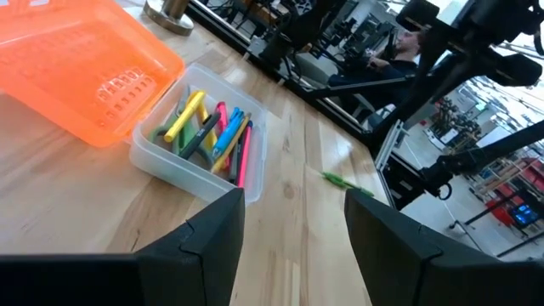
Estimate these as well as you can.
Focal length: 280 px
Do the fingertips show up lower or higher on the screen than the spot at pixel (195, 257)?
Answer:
Higher.
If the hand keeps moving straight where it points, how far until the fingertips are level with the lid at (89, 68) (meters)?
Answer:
0.213 m.
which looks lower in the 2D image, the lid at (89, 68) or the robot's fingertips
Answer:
The robot's fingertips.
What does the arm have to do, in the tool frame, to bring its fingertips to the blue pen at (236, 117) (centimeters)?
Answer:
Left: 6.3 cm, down: 2.6 cm, forward: 28.1 cm.
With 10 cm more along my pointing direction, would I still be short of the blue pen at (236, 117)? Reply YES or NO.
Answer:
YES.
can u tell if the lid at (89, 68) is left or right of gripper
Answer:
Left.
